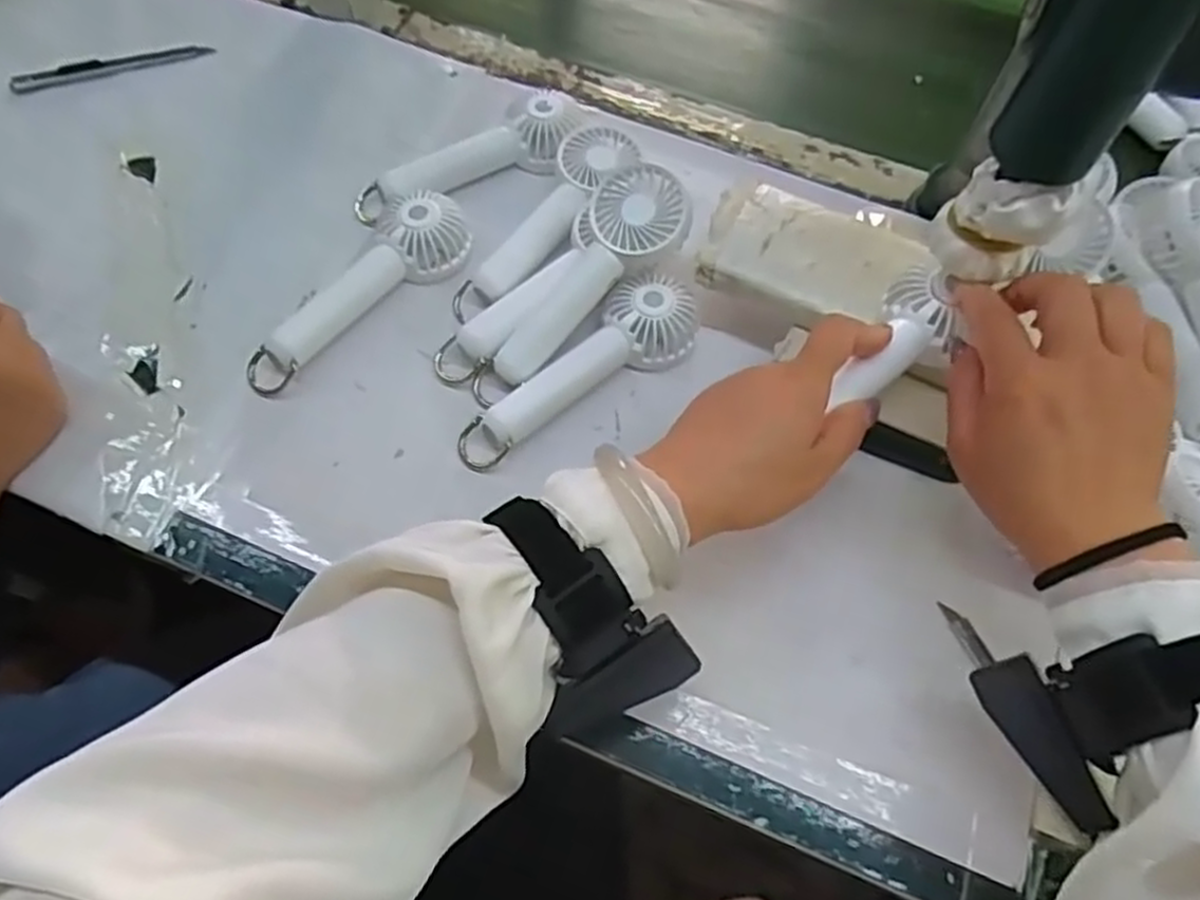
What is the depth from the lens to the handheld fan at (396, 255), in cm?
47.9
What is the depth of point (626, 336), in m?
0.45
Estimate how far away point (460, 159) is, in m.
0.51
